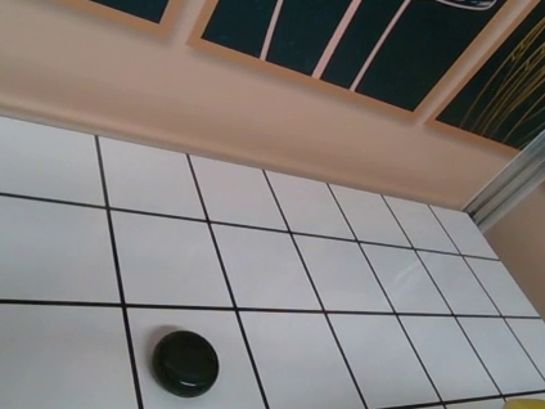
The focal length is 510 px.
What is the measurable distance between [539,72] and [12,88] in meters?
0.636

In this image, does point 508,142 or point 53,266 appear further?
point 508,142

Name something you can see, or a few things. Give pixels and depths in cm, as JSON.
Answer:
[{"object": "black disc", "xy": [187, 364], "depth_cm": 34.5}]

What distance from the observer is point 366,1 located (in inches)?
20.95

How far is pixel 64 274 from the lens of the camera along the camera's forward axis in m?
0.365

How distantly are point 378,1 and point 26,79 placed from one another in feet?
1.167

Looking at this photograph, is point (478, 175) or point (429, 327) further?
point (478, 175)

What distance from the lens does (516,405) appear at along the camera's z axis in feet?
0.287

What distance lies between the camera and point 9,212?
0.378 metres

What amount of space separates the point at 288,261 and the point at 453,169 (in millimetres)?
397

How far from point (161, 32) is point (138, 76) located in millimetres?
51

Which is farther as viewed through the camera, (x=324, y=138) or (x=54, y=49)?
(x=324, y=138)

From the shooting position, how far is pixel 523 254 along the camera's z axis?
0.819 metres

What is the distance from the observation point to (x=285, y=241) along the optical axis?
534 millimetres

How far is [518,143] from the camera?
2.612 feet

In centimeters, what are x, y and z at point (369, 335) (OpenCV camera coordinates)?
(9.4, 12.8, 49.7)

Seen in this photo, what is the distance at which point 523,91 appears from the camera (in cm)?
71.2

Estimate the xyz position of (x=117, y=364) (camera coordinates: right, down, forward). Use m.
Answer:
(-0.106, 0.110, 0.337)
